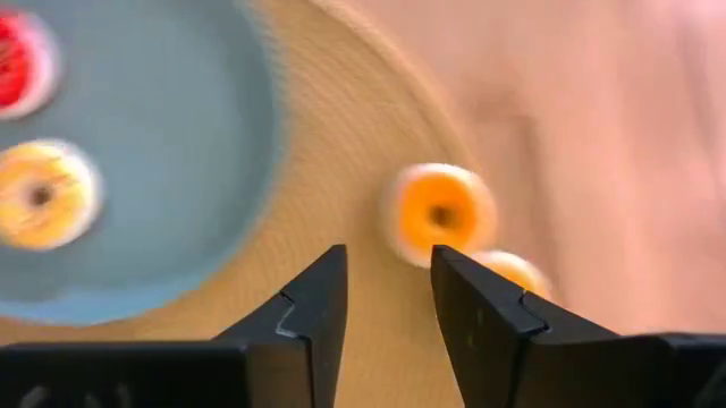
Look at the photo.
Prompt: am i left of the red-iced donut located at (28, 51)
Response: no

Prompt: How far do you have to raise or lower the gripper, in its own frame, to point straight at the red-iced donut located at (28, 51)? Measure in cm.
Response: 6.2 cm up

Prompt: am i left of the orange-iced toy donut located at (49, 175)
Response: no

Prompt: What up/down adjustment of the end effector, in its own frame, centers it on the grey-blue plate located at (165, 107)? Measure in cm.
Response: 3.6 cm up

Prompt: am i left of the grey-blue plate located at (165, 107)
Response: no

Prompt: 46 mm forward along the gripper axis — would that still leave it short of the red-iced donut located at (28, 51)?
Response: yes

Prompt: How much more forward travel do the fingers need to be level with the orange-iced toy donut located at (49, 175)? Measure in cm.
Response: about 6.5 cm

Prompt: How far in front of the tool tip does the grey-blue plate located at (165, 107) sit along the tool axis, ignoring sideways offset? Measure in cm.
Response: about 9.3 cm

